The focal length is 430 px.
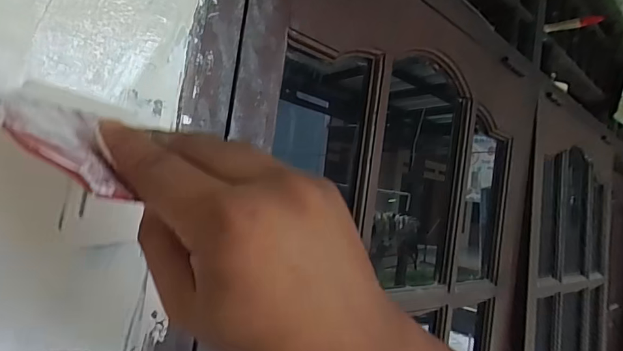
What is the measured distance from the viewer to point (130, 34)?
0.930ft

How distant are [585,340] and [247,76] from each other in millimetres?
1006

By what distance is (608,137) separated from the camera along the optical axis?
1.03 meters

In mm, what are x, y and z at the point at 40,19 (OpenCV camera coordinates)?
(-157, -90, 250)

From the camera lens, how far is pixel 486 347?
2.308ft

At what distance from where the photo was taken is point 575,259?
0.95m

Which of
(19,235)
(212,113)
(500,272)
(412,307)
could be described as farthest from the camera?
(500,272)

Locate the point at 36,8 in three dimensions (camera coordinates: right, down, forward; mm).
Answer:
(-158, -96, 248)

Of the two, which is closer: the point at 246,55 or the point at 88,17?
the point at 88,17

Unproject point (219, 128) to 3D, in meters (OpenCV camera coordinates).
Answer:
(-0.072, -0.037, 0.336)

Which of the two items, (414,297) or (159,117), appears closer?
(159,117)

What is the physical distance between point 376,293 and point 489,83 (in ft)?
1.78

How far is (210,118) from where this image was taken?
329 mm

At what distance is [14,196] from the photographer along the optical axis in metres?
0.25

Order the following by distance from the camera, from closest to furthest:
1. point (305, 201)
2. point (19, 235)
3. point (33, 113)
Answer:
point (305, 201) < point (33, 113) < point (19, 235)

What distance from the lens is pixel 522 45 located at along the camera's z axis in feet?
2.46

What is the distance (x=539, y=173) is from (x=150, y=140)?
2.475 feet

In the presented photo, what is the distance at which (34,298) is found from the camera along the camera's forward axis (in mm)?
257

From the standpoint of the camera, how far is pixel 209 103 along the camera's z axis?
32.8cm

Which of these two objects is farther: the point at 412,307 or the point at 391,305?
the point at 412,307

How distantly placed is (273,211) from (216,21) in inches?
8.94

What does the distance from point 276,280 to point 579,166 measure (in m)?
0.99

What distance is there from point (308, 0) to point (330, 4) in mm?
30
